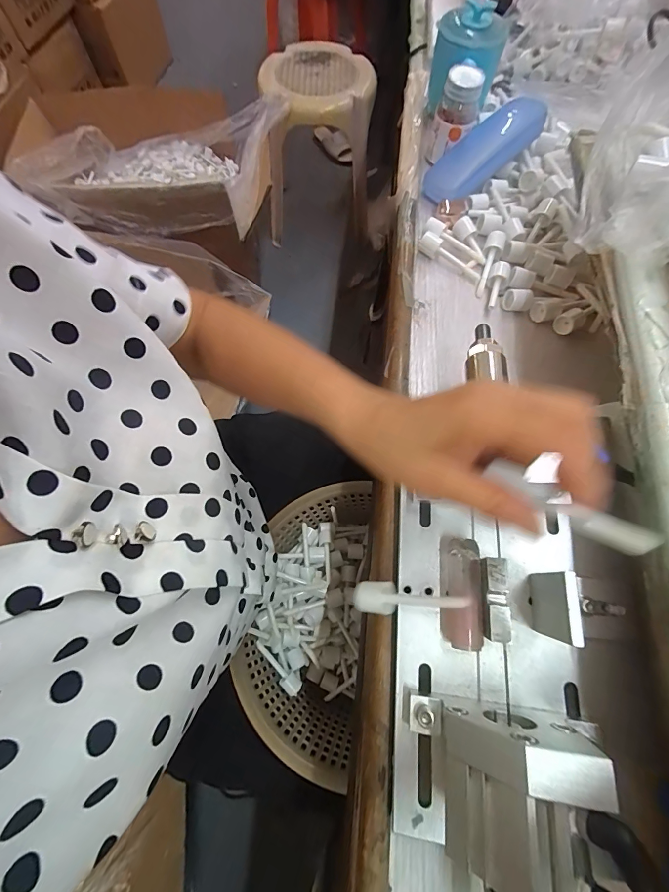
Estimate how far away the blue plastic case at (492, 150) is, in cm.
43.0
